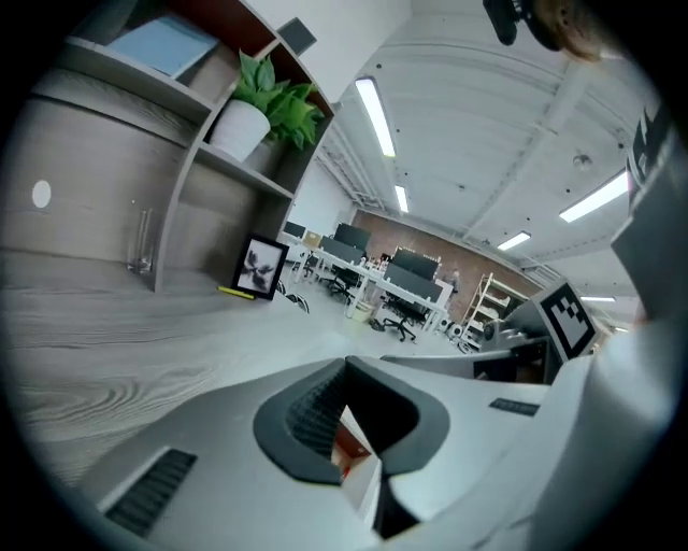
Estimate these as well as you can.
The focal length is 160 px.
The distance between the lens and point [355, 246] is 8.3 ft.
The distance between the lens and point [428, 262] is 6.8 ft.
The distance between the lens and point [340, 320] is 7.3 ft.
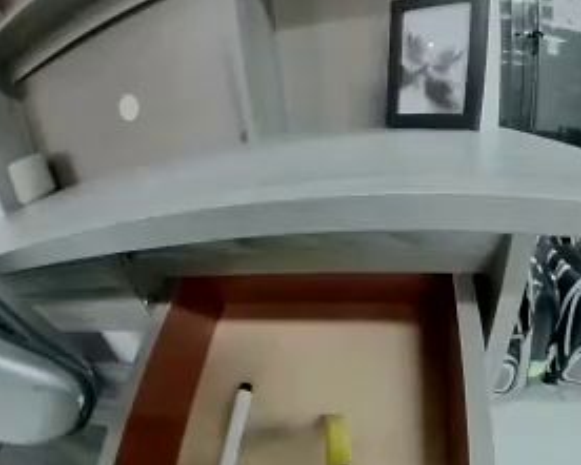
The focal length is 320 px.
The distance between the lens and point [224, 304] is 0.8 ft.
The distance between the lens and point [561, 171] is 0.3 ft.
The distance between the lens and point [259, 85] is 1.4 ft.
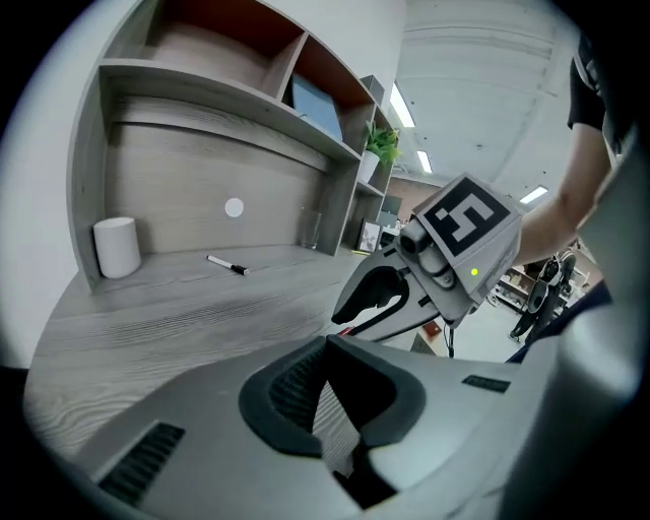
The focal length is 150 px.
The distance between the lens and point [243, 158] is 1.0 ft.
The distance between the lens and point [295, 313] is 0.7 ft.
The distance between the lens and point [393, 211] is 8.2 ft.
